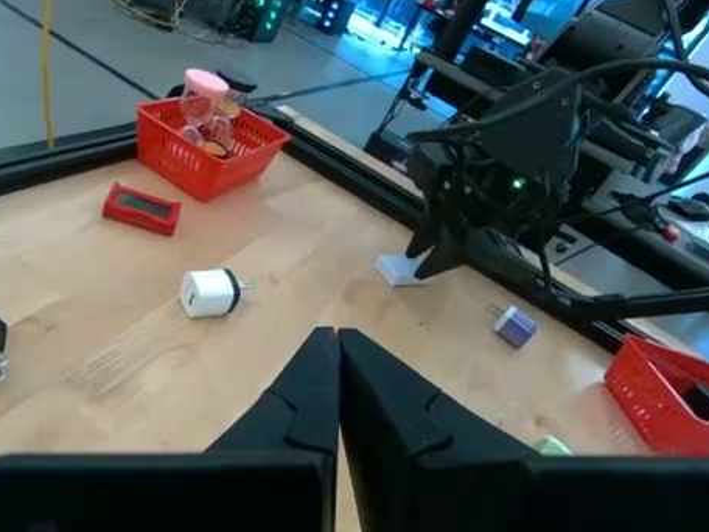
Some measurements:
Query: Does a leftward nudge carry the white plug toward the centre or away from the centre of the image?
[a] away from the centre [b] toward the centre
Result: a
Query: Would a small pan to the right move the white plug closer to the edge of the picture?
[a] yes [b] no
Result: a
